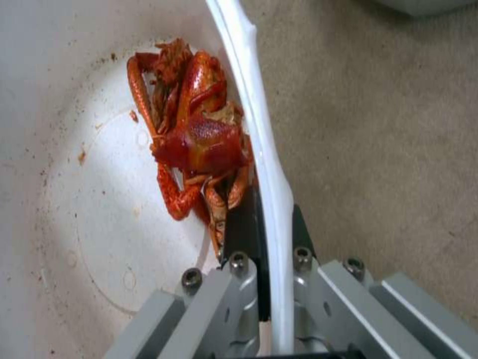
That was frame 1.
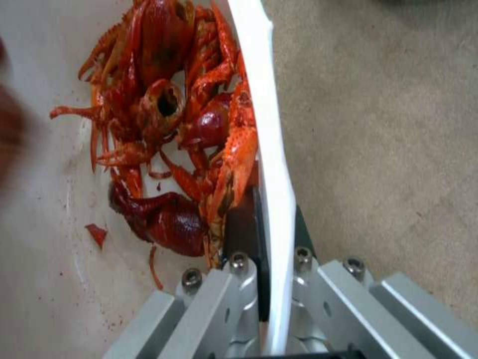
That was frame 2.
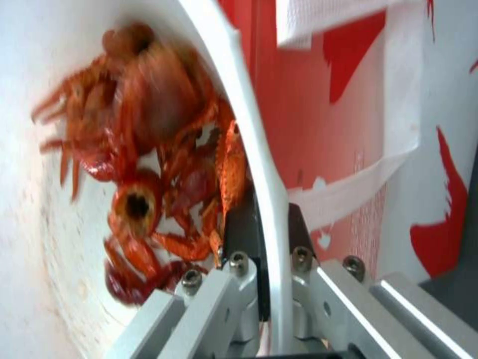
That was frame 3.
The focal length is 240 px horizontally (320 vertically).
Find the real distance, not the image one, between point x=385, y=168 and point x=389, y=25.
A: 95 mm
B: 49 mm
A
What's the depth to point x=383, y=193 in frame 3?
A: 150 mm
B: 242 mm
B
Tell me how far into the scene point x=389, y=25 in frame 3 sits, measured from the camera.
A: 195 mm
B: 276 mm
A
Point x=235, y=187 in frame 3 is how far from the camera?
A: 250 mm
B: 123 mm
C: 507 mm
B
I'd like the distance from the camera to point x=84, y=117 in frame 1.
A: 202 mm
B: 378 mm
A
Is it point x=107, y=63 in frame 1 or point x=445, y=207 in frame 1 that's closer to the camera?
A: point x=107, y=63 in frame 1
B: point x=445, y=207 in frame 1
A
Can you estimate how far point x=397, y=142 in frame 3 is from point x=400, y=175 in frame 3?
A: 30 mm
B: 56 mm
A
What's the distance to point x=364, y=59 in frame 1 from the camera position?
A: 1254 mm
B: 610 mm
B
